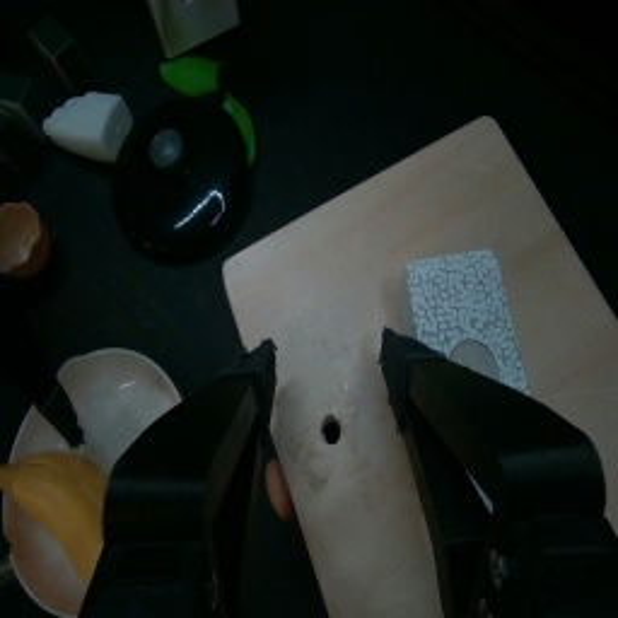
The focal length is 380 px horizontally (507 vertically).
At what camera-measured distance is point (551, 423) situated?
0.257 feet

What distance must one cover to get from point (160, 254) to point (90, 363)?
0.255ft

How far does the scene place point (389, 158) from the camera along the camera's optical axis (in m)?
0.315

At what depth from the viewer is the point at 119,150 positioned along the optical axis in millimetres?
314

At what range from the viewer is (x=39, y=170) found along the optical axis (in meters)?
0.325

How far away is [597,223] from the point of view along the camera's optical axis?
287 millimetres

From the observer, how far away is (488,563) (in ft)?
0.262

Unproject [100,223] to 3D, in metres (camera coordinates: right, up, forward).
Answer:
(-0.172, 0.051, 0.307)

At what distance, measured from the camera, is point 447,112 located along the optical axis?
0.327m

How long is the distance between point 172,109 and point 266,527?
25.8 cm

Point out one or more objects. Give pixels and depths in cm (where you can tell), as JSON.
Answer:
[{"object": "small patterned card", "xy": [467, 315]}, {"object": "dark round lid", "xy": [179, 189], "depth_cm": 29.2}, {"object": "pale wooden board", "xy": [399, 281]}]

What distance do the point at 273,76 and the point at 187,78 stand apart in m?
0.080

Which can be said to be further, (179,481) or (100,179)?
(100,179)

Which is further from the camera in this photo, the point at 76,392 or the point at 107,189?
the point at 107,189

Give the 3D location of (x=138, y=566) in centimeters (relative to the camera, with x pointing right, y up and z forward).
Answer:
(-3.1, -3.5, 6.8)

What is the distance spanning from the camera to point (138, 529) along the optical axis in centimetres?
7.0

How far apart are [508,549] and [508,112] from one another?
32.6 cm

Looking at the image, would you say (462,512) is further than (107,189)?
No
